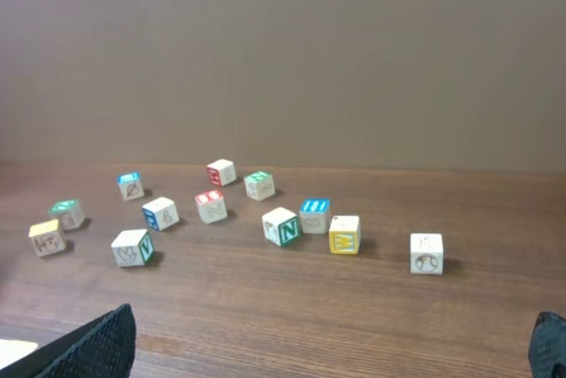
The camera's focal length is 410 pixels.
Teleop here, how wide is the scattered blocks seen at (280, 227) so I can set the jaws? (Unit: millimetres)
About 43 millimetres.
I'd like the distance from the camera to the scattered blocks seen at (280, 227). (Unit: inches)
About 18.2 inches.
